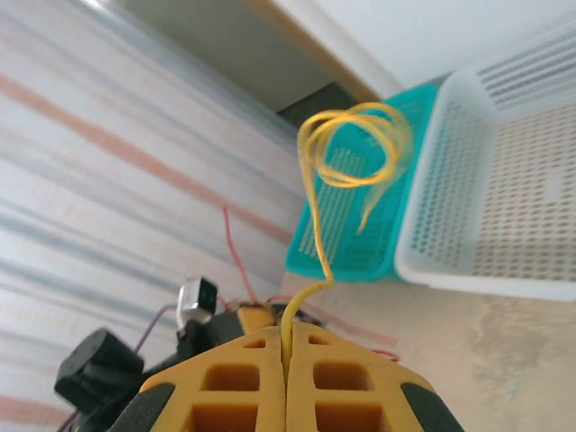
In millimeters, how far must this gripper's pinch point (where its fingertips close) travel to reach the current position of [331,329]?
599

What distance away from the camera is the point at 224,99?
2.832 ft

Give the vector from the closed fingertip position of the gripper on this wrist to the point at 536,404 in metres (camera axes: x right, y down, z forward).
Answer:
(0.261, 0.165, 0.274)

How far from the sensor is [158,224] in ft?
2.58

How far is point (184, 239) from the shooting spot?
0.82 m

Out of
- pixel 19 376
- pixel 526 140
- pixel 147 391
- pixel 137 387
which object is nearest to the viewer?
pixel 147 391

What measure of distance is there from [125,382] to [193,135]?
0.60 m

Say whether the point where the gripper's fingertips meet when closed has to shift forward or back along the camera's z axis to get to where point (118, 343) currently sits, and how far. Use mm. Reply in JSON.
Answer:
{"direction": "forward", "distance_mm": 281}

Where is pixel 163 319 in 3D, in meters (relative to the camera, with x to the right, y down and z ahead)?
(-0.272, 0.233, 0.783)

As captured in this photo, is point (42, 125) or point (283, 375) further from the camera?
point (42, 125)

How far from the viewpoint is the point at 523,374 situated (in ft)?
1.27

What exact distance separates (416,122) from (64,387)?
25.70 inches

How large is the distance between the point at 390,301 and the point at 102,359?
420 mm

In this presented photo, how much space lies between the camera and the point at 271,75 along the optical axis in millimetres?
3181

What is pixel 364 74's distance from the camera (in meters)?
0.76

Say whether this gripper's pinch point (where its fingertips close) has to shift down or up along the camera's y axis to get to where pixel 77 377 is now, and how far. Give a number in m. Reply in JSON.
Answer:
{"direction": "down", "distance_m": 0.127}

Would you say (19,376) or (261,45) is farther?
(261,45)

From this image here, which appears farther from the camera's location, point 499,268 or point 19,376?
point 19,376

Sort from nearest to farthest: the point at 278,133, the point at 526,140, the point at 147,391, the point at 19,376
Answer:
the point at 147,391 < the point at 526,140 < the point at 19,376 < the point at 278,133

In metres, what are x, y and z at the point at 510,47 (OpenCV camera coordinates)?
(0.309, -0.229, 0.482)

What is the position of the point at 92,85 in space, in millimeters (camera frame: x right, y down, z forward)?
(-400, -264, 726)

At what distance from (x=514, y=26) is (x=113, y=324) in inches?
35.17

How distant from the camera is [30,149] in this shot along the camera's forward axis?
66.7 centimetres

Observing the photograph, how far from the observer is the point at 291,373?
0.07 metres

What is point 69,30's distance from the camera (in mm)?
706

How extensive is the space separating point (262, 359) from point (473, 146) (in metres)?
0.57

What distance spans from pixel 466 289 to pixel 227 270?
1.958 ft
